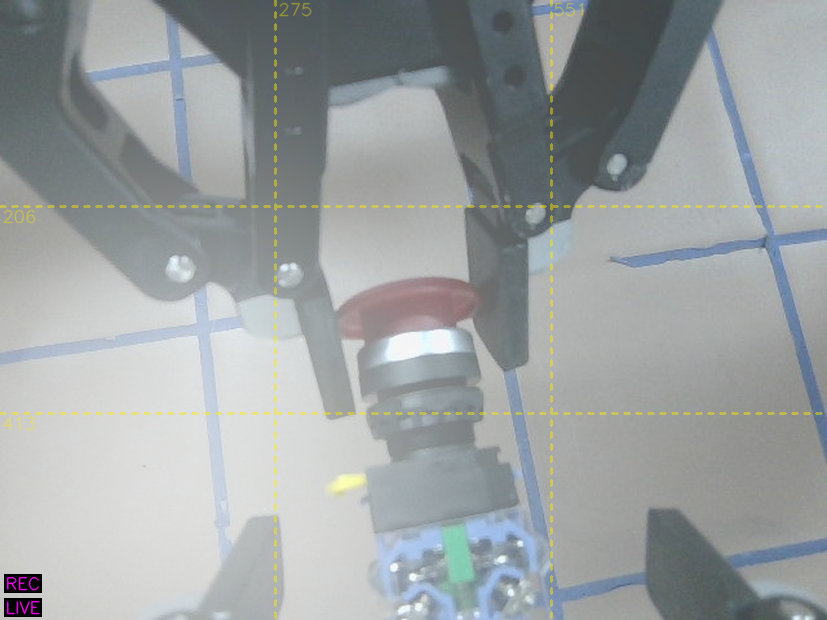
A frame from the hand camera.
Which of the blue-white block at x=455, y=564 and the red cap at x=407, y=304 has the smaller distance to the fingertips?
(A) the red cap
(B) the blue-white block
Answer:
B
